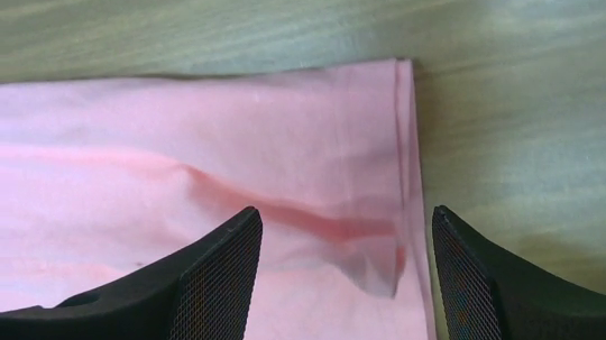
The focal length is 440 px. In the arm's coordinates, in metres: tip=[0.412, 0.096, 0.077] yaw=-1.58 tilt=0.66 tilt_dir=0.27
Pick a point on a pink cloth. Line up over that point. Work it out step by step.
Pink cloth: pixel (120, 170)
Spot straight below the gripper: (376, 168)
Offset right in the picture: about -0.140 m
Offset up in the picture: about -0.006 m
Picture right, in the arm's axes = (cos(yaw), sin(yaw)) = (cos(-1.58), sin(-1.58)) = (-0.009, -1.000)
Picture up, in the arm's axes = (-sin(yaw), cos(yaw)) = (1.000, -0.009)
Move = offset right * picture right + offset up * picture up = -0.140 * (-0.009, -1.000) + (-0.006) * (1.000, -0.009) = (-0.005, 0.140) m
Target = tip + move = (0.412, 0.096) + (-0.005, 0.140) = (0.407, 0.236) m
Distance to move = sqrt((-0.005)^2 + 0.140^2) = 0.140 m
Lined up before moving (within 0.02 m)? 0.140 >= 0.02, so no
